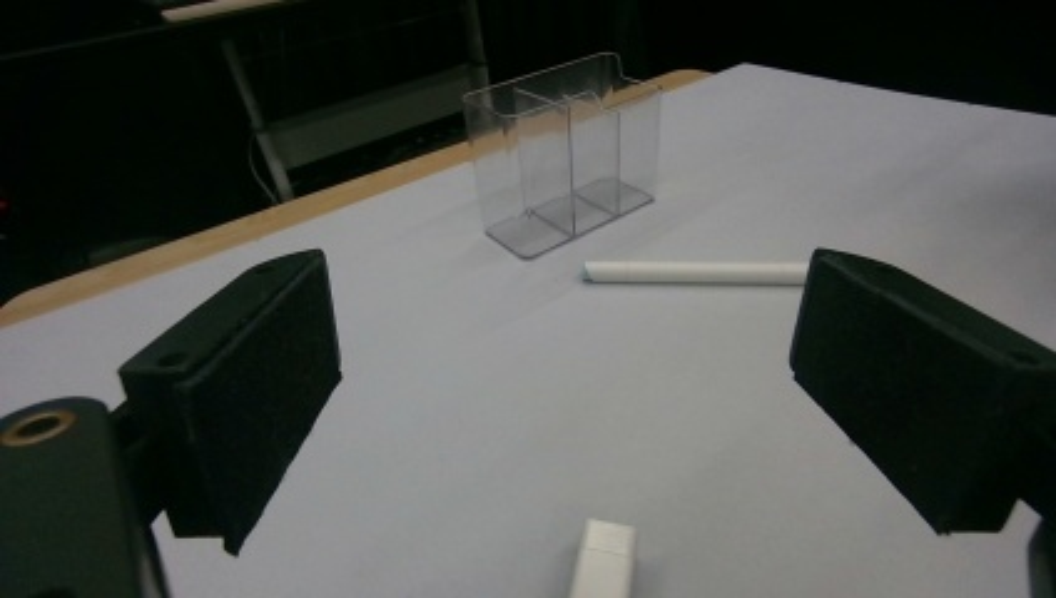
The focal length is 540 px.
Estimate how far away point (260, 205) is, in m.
1.83
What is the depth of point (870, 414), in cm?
7.8
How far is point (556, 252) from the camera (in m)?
0.38
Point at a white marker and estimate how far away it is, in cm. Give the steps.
Location: (606, 549)
Edges: (579, 557), (631, 567)
Apparent span = √((631 − 579)² + (567 − 557)²) = 53 px
Real span ≈ 1.8 cm
Depth = focal length × real span / apparent span = 540 × 1.8 / 53 = 18.3 cm
